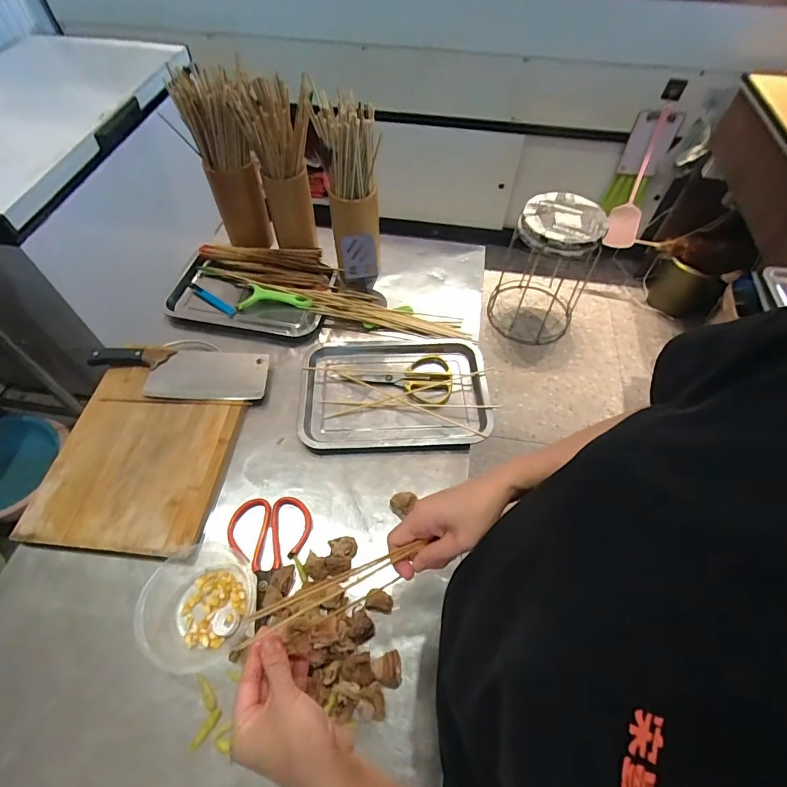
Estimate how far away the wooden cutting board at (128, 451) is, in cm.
66.1
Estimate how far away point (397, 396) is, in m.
0.703
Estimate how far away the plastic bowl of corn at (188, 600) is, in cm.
52.6
